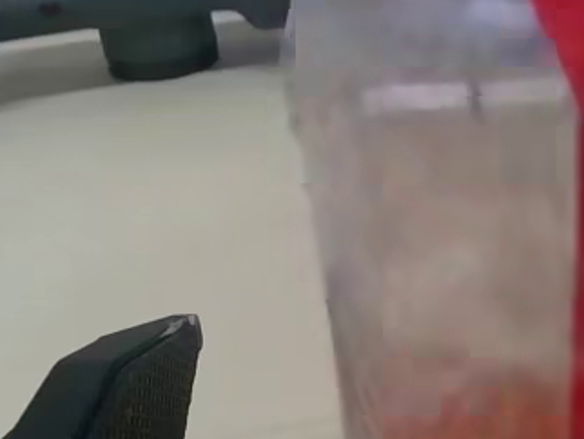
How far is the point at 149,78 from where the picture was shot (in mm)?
433

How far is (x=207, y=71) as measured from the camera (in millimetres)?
436

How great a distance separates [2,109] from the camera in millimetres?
425

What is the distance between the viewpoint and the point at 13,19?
0.401 meters

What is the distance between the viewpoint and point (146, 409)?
0.264ft
